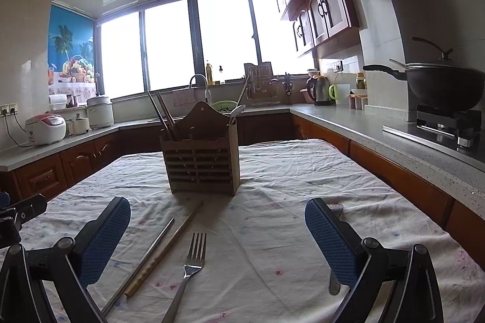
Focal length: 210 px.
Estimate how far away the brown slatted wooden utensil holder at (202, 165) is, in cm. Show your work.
Actual size ≈ 19.4 cm
Edge pixels: (198, 192), (203, 101)
Size in the image = √((203 − 198)² + (192 − 101)²) = 91 px
Distance = focal length × actual size ÷ size in the image = 210 × 19.4 ÷ 91 = 44.8 cm
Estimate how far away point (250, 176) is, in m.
0.48
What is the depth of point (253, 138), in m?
1.56
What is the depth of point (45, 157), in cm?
89.2
